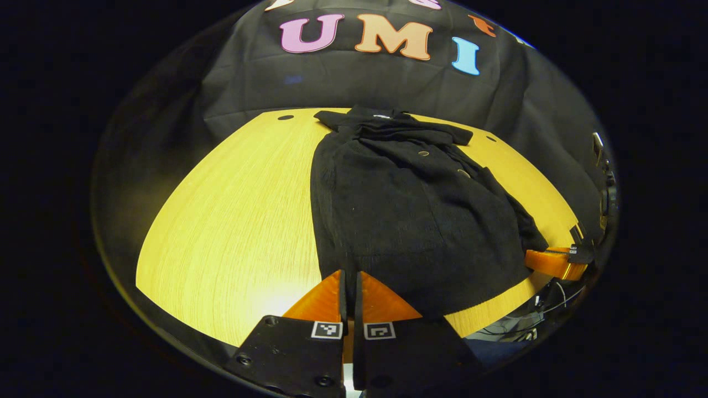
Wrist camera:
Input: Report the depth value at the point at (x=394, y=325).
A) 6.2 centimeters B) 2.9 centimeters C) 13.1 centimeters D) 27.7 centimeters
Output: A
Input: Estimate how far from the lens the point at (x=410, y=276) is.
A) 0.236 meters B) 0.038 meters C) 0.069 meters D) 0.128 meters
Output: D
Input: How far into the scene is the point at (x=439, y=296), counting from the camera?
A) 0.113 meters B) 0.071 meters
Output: A
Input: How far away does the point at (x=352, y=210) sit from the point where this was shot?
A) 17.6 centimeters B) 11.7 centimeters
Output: A
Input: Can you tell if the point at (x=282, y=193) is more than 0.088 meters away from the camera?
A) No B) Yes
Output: B
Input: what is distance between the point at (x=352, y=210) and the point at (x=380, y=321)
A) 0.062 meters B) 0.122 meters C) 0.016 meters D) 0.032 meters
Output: B
